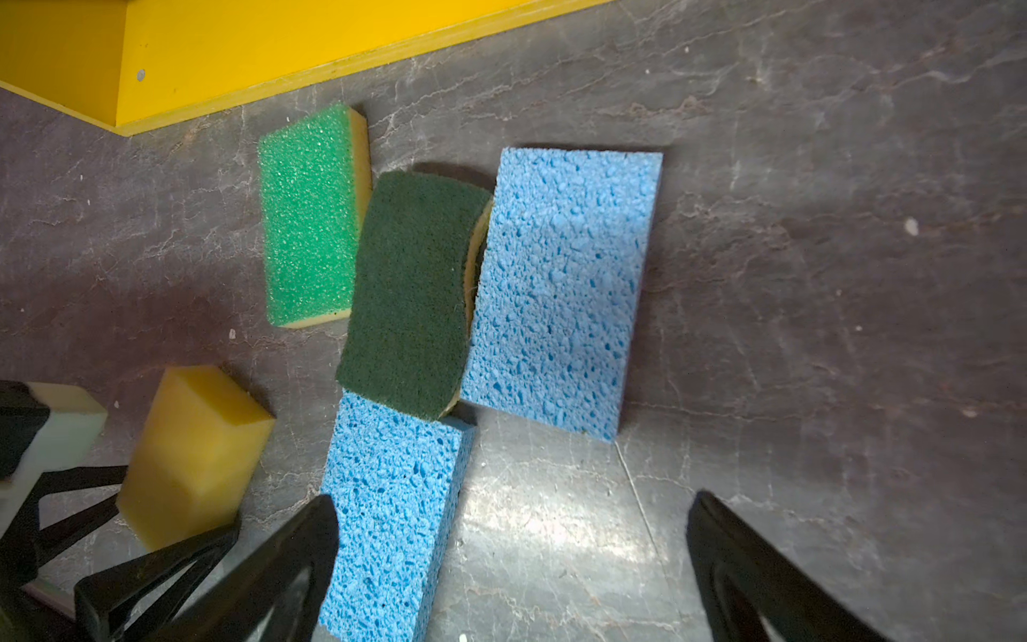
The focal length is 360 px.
If I stand where the camera is, which way do I move my hand to go from the green sponge seen at <315, 163> to the blue sponge seen at <572, 210>, right or left?
[A] right [B] left
[A]
To touch the blue sponge seen at <572, 210> and then the green sponge seen at <315, 163>, should the gripper travel to the right or left?
[A] right [B] left
[B]
